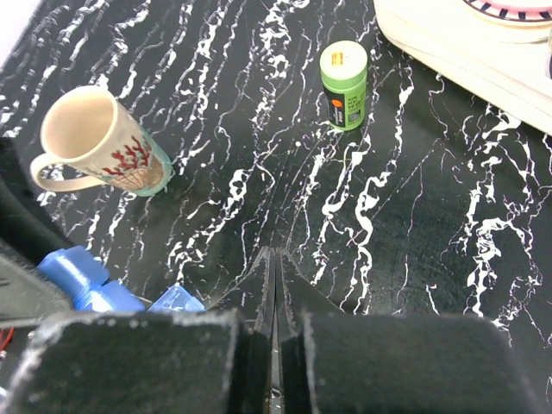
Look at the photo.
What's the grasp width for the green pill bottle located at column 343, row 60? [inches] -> In reality, the green pill bottle located at column 343, row 60 is 1.8in wide.
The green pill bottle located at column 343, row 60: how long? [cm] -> The span of the green pill bottle located at column 343, row 60 along its longest direction is 10.9cm.
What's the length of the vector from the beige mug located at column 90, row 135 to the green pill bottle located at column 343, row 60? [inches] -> distance from the beige mug located at column 90, row 135 to the green pill bottle located at column 343, row 60 is roughly 12.0in
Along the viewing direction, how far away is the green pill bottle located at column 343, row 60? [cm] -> The depth of the green pill bottle located at column 343, row 60 is 35.2cm.
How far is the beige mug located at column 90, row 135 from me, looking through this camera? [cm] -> In camera coordinates, the beige mug located at column 90, row 135 has a depth of 40.1cm.
